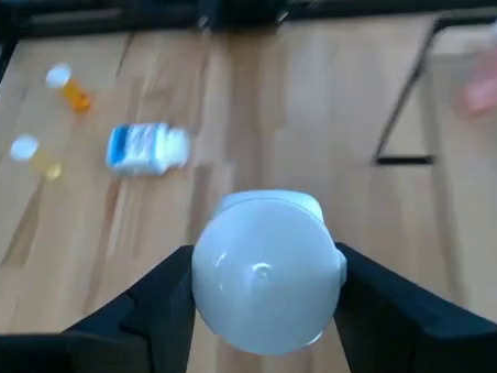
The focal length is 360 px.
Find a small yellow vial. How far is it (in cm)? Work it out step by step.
Position in the image: (25, 152)
Edges: (13, 142), (60, 170)
Apparent size = sqrt((60 - 13)**2 + (170 - 142)**2) = 55 px
Real size ~ 6.4 cm
Depth = focal length * real size / apparent size = 360 * 6.4 / 55 = 41.9 cm
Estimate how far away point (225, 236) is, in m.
0.088
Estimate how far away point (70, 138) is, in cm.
45.7
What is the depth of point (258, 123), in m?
0.426
